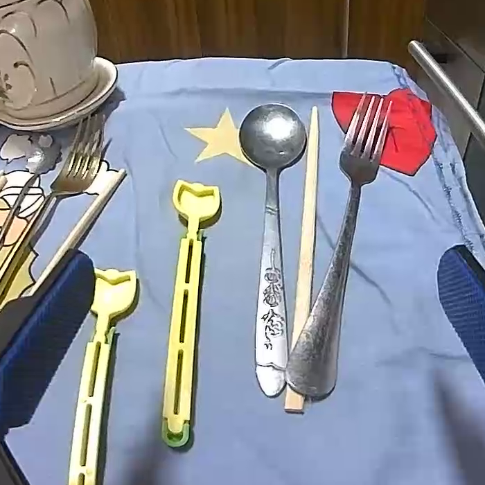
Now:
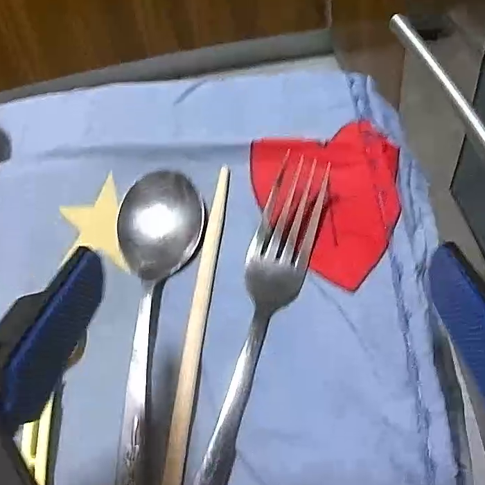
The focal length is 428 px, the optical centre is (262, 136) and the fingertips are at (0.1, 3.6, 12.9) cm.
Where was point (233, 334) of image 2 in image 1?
[338, 197]
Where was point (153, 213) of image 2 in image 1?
[274, 124]
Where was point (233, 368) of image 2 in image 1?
[341, 215]
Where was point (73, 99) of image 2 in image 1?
[179, 63]
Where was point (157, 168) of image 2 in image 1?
[264, 103]
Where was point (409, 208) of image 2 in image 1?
[441, 137]
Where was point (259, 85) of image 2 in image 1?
[328, 63]
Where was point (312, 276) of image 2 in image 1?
[382, 167]
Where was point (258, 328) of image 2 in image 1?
[354, 193]
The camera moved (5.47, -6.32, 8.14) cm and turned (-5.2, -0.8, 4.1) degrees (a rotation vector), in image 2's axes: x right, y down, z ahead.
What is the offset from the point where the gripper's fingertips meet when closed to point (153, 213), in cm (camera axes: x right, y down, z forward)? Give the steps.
Match in image 1: (274, 124)
Lens distortion: small
With the camera's turn undone = (274, 124) rotated by (5.2, 0.8, -4.1) degrees = (278, 84)
Parallax in y = 84 − 213 = -129 px
Pixels from centre = 84 − 136 = -52 px
Depth = (focal length × move down − pixels from centre × move ahead) / parallax = (428 × (-6.32) − (-52) × 8.14) / (-129) = (-2704.96 − (-423.28)) / (-129) = -2281.68 / (-129) = 17.7 cm
Right of the camera ≈ -4.7 cm
Down from the camera ≈ 3.3 cm
Offset = (right, down, depth) − fingertips = (-4.7, 3.3, 17.7) − (0.1, 3.6, 12.9) = (-4.8, -0.3, 4.8) cm
Between the fingers? no
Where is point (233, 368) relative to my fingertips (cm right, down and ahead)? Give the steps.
Match in image 1: (341, 215)
Lens distortion: too large to triangulate
Depth ≈ 13.3 cm
Right of the camera ≈ -1.0 cm
Down from the camera ≈ 8.1 cm
Offset = (right, down, depth) − fingertips = (-1.0, 8.1, 13.3) − (0.1, 3.6, 12.9) = (-1.1, 4.5, 0.4) cm
Between the fingers? no
